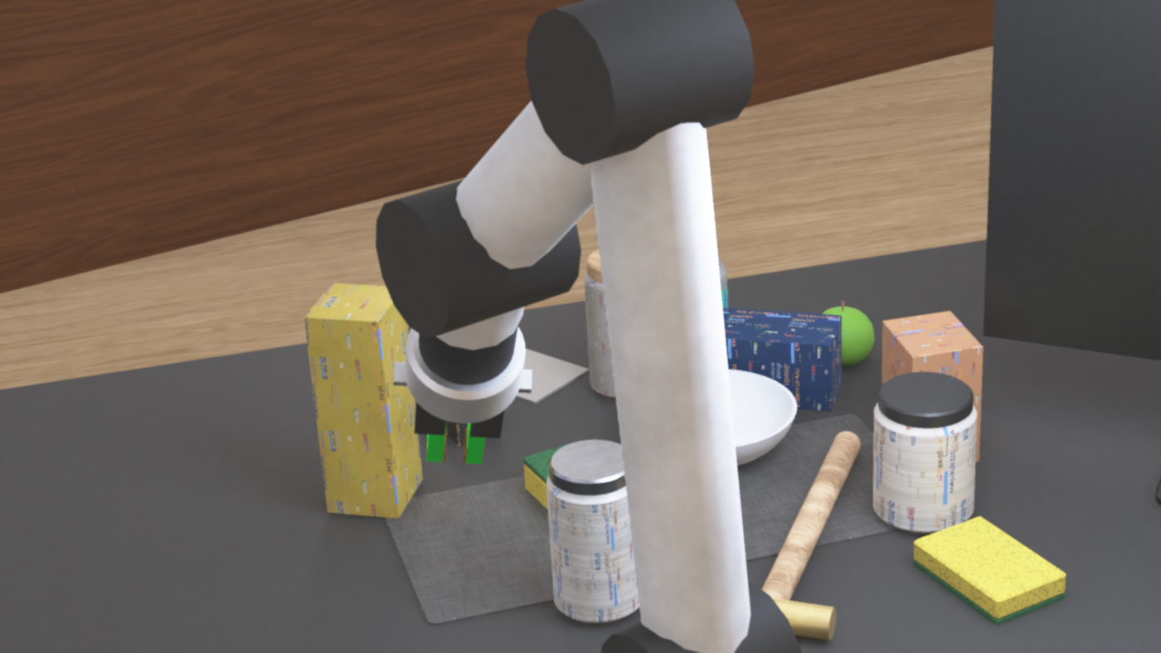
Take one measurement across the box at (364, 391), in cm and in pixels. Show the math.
Physical span ≈ 21.5 cm
Endpoints: (351, 284), (379, 516)
Span in pixels = √((379 - 351)² + (516 - 284)²) = 234 px
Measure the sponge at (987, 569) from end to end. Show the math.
Physical span ≈ 11.6 cm
Endpoints: (934, 532), (1042, 607)
Span in pixels = √((1042 - 934)² + (607 - 532)²) = 131 px
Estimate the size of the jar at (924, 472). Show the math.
Physical span ≈ 14.1 cm
Endpoints: (923, 533), (926, 372)
Span in pixels = √((926 - 923)² + (533 - 372)²) = 161 px
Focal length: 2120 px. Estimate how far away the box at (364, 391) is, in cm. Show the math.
Distance = focal length · physical span / span in pixels = 2120 · 21.5 / 234 = 194.8 cm
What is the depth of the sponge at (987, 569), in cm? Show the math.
Distance = focal length · physical span / span in pixels = 2120 · 11.6 / 131 = 187.7 cm
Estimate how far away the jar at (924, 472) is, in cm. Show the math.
Distance = focal length · physical span / span in pixels = 2120 · 14.1 / 161 = 185.7 cm
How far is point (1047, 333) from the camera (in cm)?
194.9
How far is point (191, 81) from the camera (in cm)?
459.8
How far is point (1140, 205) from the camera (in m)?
1.860
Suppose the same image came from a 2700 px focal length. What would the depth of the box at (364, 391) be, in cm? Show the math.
Distance = focal length · physical span / span in pixels = 2700 · 21.5 / 234 = 248.1 cm
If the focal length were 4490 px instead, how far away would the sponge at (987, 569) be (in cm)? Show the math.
Distance = focal length · physical span / span in pixels = 4490 · 11.6 / 131 = 397.6 cm
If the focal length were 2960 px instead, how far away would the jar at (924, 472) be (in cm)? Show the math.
Distance = focal length · physical span / span in pixels = 2960 · 14.1 / 161 = 259.2 cm
